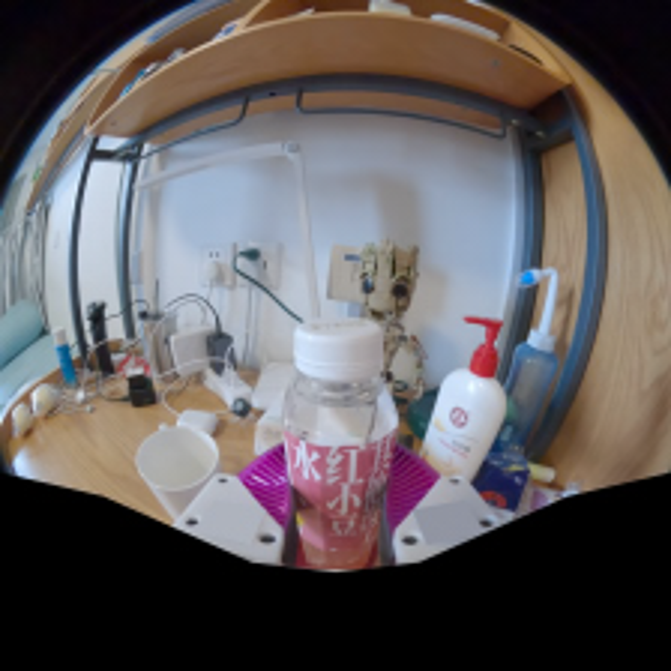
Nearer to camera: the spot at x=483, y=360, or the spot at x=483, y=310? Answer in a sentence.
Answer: The spot at x=483, y=360 is closer to the camera.
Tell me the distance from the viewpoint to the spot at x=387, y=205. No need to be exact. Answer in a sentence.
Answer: Its depth is about 38 cm.
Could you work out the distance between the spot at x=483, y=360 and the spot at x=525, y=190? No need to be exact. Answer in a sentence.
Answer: They're about 33 cm apart.
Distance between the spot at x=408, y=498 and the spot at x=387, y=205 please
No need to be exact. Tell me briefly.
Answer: Roughly 41 cm in a straight line.
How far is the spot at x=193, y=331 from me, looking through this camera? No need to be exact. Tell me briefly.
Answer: About 39 cm.
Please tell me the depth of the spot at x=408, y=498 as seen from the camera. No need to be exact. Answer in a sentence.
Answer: I'd say 9 cm.
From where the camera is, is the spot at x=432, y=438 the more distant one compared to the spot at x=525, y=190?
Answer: nope
